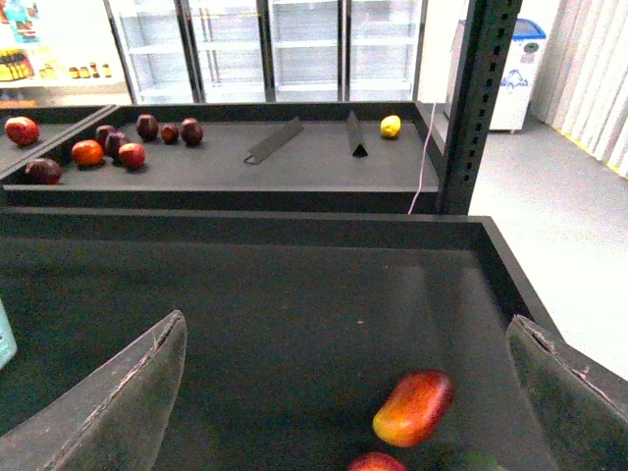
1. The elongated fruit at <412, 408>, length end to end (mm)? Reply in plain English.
Lengthwise, the elongated fruit at <412, 408> comes in at around 110 mm.
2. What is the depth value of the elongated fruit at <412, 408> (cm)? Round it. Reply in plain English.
The elongated fruit at <412, 408> appears at a camera distance of 46 cm.
